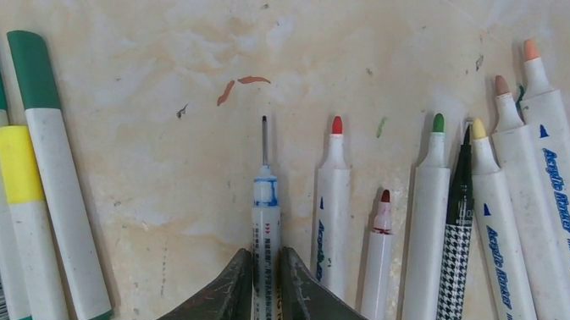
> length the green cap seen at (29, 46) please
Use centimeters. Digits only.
3.0
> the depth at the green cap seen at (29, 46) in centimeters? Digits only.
14.2
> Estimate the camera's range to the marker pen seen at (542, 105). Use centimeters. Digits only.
13.2
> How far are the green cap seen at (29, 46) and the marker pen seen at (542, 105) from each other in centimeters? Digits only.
19.6
